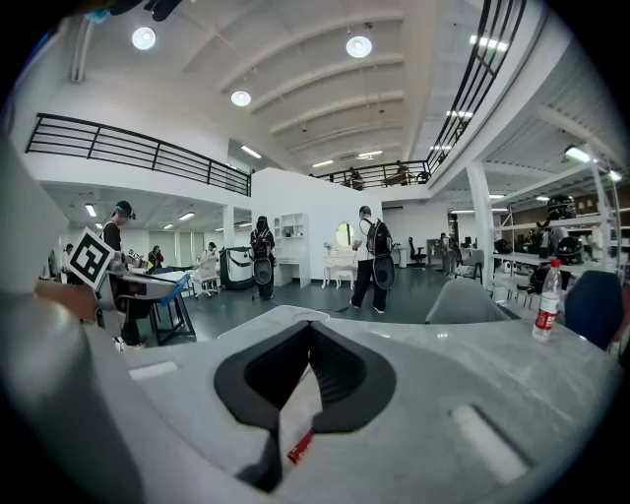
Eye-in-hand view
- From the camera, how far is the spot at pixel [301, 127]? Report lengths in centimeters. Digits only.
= 529.3
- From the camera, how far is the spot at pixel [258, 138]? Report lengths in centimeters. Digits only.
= 511.5
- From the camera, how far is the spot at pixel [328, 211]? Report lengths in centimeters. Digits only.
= 361.0
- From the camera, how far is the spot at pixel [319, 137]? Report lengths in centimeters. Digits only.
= 580.6
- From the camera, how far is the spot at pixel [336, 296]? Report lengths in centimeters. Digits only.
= 274.8
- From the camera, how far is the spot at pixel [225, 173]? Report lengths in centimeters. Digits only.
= 412.5
